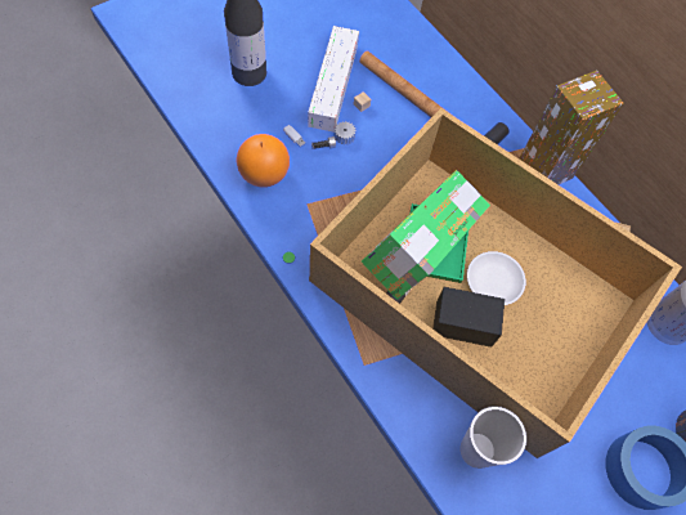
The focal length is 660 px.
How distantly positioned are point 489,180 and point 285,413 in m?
0.824

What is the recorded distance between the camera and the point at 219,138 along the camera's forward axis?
1.082 metres

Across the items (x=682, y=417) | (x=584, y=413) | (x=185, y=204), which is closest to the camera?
(x=584, y=413)

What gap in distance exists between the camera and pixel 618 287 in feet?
3.269

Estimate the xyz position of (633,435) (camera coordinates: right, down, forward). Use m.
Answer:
(0.377, 0.231, 0.859)

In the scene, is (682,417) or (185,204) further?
(185,204)

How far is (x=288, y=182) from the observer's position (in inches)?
41.45

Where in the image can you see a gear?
(345,133)

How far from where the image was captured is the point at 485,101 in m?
1.148

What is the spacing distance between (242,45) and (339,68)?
16.6 centimetres

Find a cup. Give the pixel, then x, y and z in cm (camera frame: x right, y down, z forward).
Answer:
(493, 438), at (19.9, 24.0, 87.7)

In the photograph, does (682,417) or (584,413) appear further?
(682,417)

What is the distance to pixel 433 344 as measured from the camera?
33.08 inches

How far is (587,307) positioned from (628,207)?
2.095ft

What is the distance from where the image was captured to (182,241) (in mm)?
1755

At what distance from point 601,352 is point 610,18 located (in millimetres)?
719

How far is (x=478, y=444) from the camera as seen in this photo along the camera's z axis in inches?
34.86

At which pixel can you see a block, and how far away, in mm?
(469, 317), 909 mm

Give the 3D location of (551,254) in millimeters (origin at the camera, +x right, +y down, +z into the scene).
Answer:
(321, -5, 1020)

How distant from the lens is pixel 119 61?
2.007 meters
